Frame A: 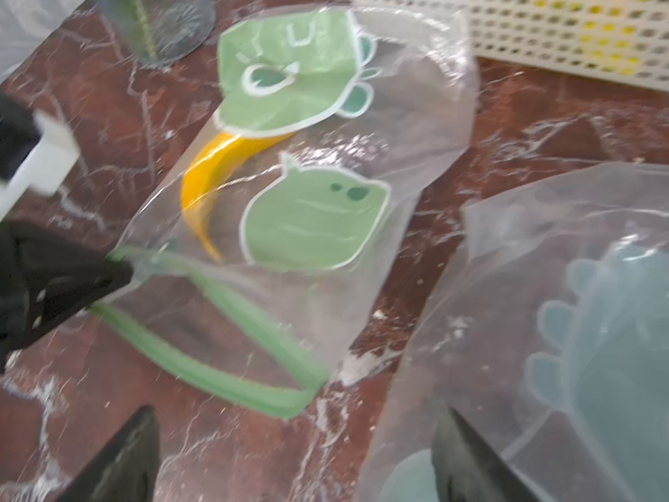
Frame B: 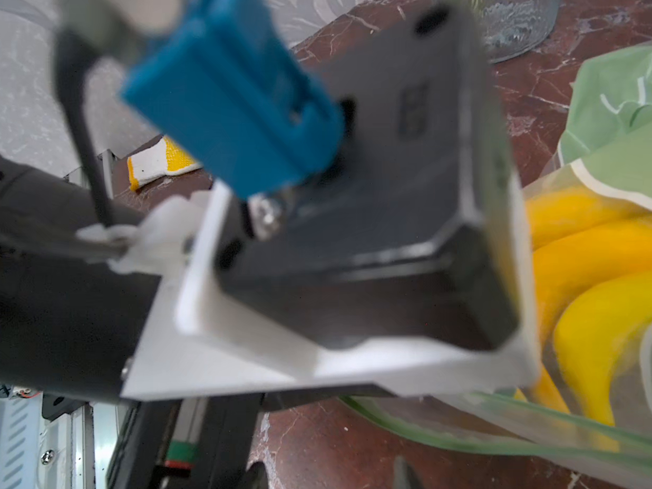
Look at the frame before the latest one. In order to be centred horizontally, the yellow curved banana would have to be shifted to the right.
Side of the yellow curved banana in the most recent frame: right.
